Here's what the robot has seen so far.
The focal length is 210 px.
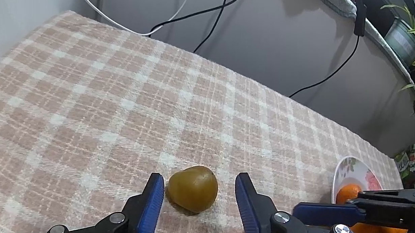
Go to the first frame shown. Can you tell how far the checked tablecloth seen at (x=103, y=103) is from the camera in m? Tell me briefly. Looking through the camera, the checked tablecloth seen at (x=103, y=103) is about 0.165 m away.
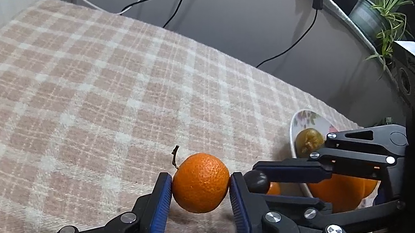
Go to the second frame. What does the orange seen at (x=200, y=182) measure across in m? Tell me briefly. In reality, the orange seen at (x=200, y=182) is 0.032 m wide.
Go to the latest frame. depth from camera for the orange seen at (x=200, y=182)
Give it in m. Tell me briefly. Measured from the camera, the orange seen at (x=200, y=182) is 0.109 m away.
